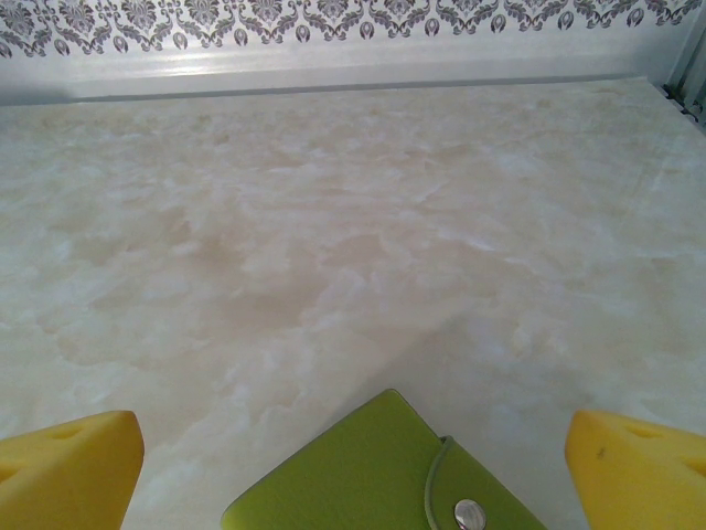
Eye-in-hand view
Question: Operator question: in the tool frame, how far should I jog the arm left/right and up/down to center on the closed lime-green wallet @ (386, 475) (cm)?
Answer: right 1.1 centimetres / down 5.3 centimetres

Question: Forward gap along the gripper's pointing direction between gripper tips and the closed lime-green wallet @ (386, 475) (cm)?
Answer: 3.2 centimetres

